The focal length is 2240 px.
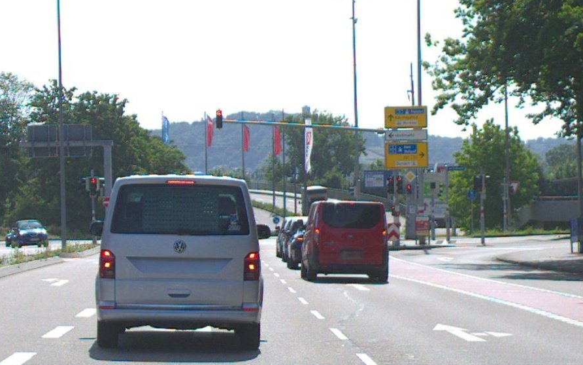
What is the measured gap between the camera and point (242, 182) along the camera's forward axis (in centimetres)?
2418

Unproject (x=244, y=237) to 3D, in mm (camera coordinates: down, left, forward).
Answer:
(590, 506, 24024)

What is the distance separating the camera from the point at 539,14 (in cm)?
6549

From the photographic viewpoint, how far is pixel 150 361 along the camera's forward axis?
23.0 m

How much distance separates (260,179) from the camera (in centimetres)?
2440

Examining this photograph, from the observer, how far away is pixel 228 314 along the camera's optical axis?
23911mm

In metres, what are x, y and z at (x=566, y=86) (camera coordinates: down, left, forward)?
(-3.08, -8.93, 72.90)

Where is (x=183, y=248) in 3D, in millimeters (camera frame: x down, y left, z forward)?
(699, 1154, 23952)

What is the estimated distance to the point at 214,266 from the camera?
79.1ft

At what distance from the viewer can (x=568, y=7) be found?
6530 cm

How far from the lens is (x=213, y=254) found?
2396cm

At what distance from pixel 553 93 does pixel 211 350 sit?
46.1 metres

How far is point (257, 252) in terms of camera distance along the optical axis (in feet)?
79.0
